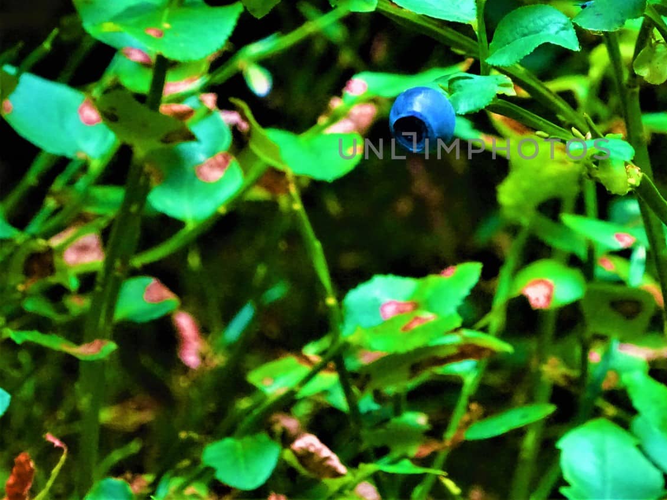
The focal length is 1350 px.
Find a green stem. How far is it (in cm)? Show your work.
Location: (326, 296)
Opposite edges: (290, 175), (360, 434)
Span in pixels = √((360 − 290)² + (434 − 175)²) = 268 px
Actual span ≈ 3.8 cm
Distance from the camera = focal length × actual span ÷ span in pixels = 1350 × 3.8 ÷ 268 = 19.1 cm
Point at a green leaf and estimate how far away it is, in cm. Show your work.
Location: (170, 30)
Opposite edges: (87, 32), (234, 26)
Span in pixels = √((234 − 87)² + (32 − 26)²) = 147 px
Actual span ≈ 2.0 cm
Distance from the camera = focal length × actual span ÷ span in pixels = 1350 × 2.0 ÷ 147 = 18.4 cm
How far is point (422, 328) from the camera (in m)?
0.188
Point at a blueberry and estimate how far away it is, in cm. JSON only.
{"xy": [421, 118], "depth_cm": 13.3}
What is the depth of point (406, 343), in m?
0.186
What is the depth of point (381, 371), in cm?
19.4
